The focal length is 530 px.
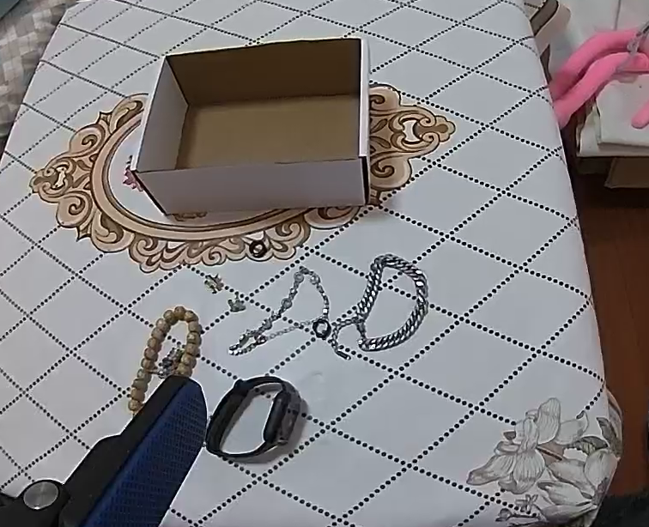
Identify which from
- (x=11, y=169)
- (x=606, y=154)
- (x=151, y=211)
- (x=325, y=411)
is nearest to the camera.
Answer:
(x=325, y=411)

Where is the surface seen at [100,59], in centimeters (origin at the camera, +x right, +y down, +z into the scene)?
(-26.3, -22.1, 53.2)

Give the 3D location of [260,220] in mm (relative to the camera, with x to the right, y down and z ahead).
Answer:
(-53, -35, 434)

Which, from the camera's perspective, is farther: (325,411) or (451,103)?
(451,103)

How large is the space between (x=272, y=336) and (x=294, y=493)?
11.7 centimetres

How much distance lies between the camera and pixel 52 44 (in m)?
0.557

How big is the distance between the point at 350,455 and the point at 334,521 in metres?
0.050

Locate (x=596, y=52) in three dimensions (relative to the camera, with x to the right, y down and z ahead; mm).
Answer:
(437, -349, 738)

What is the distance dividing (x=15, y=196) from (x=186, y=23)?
262mm

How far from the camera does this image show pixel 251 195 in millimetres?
413

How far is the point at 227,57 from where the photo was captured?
428 millimetres

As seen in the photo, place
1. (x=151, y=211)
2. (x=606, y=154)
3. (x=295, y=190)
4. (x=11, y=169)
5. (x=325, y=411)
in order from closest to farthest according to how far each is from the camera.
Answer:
(x=325, y=411)
(x=295, y=190)
(x=151, y=211)
(x=11, y=169)
(x=606, y=154)

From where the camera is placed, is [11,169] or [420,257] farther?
[11,169]

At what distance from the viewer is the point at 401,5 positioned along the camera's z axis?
0.510m

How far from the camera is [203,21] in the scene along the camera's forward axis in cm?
53.3

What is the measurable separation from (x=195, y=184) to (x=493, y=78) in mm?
290

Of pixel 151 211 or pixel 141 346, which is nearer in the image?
pixel 141 346

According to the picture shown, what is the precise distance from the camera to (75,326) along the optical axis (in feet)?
1.371

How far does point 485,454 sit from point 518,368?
6.8 cm

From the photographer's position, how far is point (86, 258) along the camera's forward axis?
0.440 m

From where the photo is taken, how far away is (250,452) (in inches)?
13.96

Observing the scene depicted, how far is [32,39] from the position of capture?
0.577 metres

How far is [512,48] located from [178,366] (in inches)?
16.79
